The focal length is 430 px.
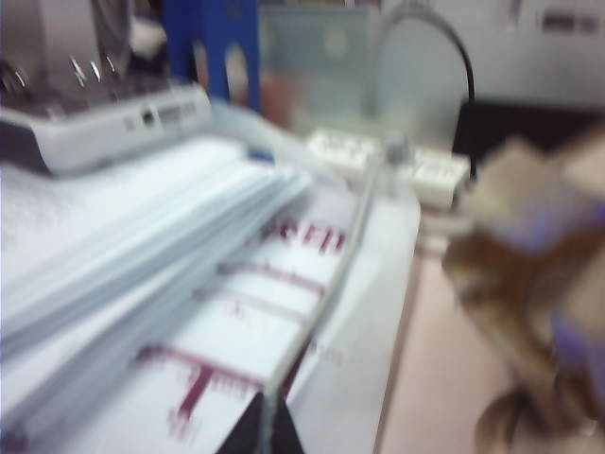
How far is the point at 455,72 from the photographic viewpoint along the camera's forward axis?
1.855 ft

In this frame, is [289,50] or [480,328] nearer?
[480,328]

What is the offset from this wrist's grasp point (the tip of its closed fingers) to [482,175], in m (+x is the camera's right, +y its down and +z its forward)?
(0.073, -0.057, 0.065)

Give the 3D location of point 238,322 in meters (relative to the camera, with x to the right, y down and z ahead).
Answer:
(-0.048, 0.062, 0.284)

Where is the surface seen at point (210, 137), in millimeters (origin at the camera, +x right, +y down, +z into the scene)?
(-102, -93, 439)

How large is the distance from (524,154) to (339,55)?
0.501 meters

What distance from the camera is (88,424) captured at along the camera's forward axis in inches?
8.71

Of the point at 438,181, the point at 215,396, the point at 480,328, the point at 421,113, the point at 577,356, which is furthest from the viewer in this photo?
the point at 421,113

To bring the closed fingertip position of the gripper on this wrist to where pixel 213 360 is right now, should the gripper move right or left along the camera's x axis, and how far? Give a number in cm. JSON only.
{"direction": "left", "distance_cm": 4.9}

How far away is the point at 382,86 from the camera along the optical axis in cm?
60.4

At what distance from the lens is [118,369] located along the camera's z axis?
247mm

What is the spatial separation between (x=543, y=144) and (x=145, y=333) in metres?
0.511

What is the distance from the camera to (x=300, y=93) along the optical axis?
2.103 feet

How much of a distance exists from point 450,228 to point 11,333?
1.223 ft

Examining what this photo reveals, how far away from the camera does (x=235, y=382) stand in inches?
9.72

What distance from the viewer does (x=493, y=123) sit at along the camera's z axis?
21.57 inches

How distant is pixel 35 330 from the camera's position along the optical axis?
0.222 meters

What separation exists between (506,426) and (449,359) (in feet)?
0.180

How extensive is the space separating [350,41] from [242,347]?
1.533ft

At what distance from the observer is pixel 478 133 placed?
21.97 inches

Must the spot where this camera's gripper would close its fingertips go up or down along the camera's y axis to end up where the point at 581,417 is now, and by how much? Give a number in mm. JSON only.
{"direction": "down", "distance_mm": 33}

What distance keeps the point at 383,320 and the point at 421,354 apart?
34 mm

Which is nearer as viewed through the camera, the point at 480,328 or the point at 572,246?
the point at 572,246

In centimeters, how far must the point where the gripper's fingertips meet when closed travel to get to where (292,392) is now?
16.3

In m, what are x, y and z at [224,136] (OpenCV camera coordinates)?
(-0.102, -0.108, 0.508)

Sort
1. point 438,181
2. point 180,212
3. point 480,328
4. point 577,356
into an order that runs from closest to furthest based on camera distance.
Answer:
point 577,356, point 480,328, point 180,212, point 438,181

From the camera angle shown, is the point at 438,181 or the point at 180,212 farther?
the point at 438,181
